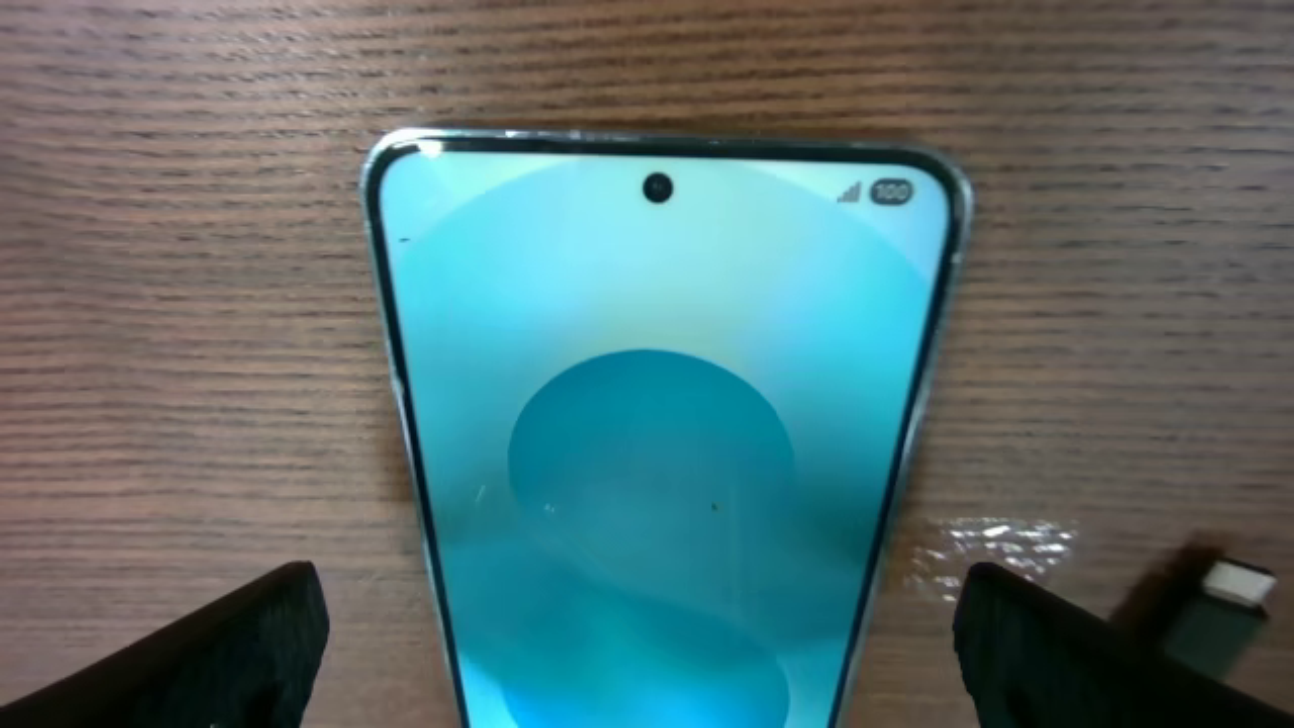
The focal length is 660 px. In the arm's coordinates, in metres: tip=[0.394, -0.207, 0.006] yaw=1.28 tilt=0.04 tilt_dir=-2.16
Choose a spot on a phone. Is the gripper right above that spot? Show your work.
Phone: pixel (662, 296)
Going straight down, the gripper lands at: (644, 558)
Error right in the image ≈ 0.002 m
Error up in the image ≈ 0.045 m
Image right, in the arm's axes = (cos(yaw), sin(yaw)) = (cos(1.28), sin(1.28)) = (0.287, 0.958)
Image up, in the arm's axes = (-sin(yaw), cos(yaw)) = (-0.958, 0.287)
Move = error right × image right + error up × image up = 0.002 × (0.287, 0.958) + 0.045 × (-0.958, 0.287) = (-0.043, 0.015) m
Target = tip + move = (0.394, -0.207) + (-0.043, 0.015) = (0.351, -0.192) m
Length of the move = √((-0.043)² + 0.015²) = 0.046 m
Lined up (within 0.02 m)? 0.046 ≥ 0.02, so no
